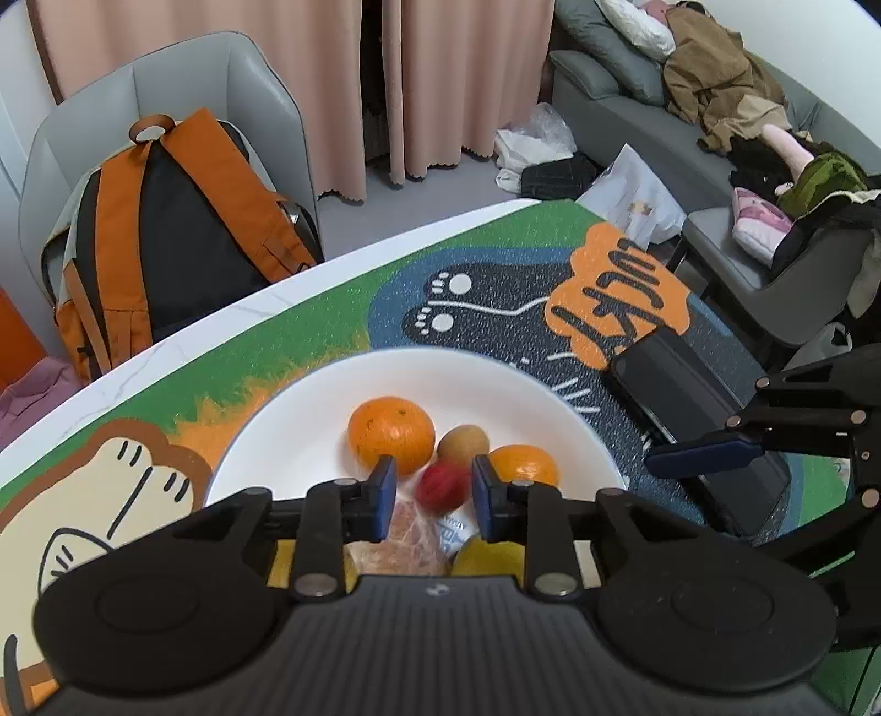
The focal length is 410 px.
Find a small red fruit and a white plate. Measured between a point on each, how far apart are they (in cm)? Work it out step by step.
Small red fruit: pixel (441, 491), depth ≈ 18.4 cm
White plate: pixel (292, 446), depth ≈ 20.0 cm
Difference in the image plane ≈ 7.9 cm
Depth difference = 20.0 - 18.4 = 1.6 cm
Straight-line distance = √(difference in the image plane² + depth difference²) = √(7.9² + 1.6²) = 8.1 cm
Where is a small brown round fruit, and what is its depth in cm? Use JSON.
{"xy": [466, 441], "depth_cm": 20.2}
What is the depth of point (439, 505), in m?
0.18
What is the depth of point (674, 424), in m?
0.23
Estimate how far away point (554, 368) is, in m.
0.26
